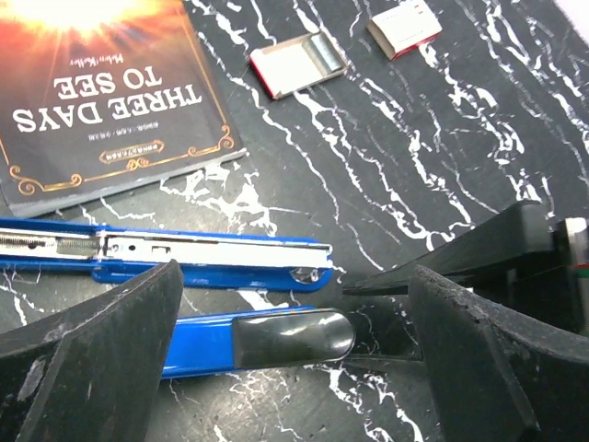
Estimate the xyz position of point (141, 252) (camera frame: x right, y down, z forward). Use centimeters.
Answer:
(-8.5, 1.8, 22.2)

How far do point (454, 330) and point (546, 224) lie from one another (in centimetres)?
7.8

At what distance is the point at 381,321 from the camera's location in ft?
0.954

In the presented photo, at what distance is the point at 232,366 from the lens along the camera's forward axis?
0.201 meters

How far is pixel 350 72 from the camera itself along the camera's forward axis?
1.129 ft

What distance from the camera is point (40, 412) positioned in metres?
0.070

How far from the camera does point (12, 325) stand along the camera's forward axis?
0.214 meters

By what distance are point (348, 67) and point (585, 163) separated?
296 millimetres

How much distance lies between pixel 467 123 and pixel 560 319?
10.63 inches

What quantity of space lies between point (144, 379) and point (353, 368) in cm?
18.8

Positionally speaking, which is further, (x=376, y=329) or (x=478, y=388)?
(x=376, y=329)

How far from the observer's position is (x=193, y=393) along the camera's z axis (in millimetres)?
235

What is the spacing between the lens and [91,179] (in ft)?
0.772

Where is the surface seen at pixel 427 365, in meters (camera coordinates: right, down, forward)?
(0.042, 0.046, 0.126)

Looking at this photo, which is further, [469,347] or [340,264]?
[340,264]

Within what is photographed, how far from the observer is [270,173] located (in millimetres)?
292
